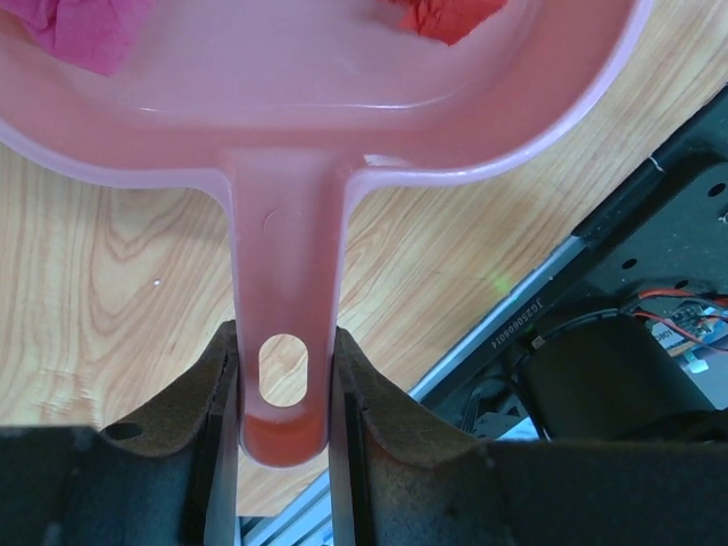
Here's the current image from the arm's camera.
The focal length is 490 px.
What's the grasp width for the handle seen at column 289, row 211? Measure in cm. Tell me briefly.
About 2.4 centimeters, judging by the image.
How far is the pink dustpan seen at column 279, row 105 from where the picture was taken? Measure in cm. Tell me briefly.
Looks like 12.6 centimeters.
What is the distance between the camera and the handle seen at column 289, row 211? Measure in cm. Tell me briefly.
The handle seen at column 289, row 211 sits about 10.7 centimeters away.
